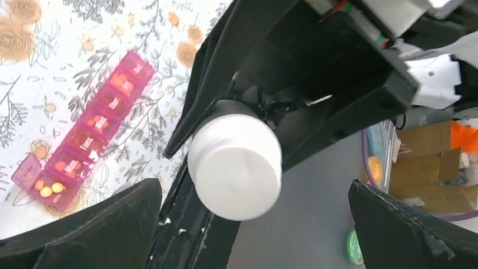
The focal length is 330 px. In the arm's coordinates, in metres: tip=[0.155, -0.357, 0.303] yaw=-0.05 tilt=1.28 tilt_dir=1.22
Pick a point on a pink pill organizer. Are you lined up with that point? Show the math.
Pink pill organizer: pixel (54, 184)
Spot straight below the gripper: (255, 187)
Gap right in the picture ≈ -0.021 m
Gap up in the picture ≈ 0.030 m
Picture right, in the arm's axes = (cos(yaw), sin(yaw)) = (cos(-0.05), sin(-0.05)) = (0.999, -0.050)
Picture up, in the arm's axes = (-sin(yaw), cos(yaw)) = (0.050, 0.999)
Move = gap right * picture right + gap up * picture up = -0.021 * (0.999, -0.050) + 0.030 * (0.050, 0.999) = (-0.019, 0.031) m
New position = tip + move = (0.155, -0.357) + (-0.019, 0.031) = (0.136, -0.326) m
Distance to move = sqrt((-0.019)^2 + 0.031^2) = 0.036 m
Lined up (within 0.02 m)? 0.036 >= 0.02, so no
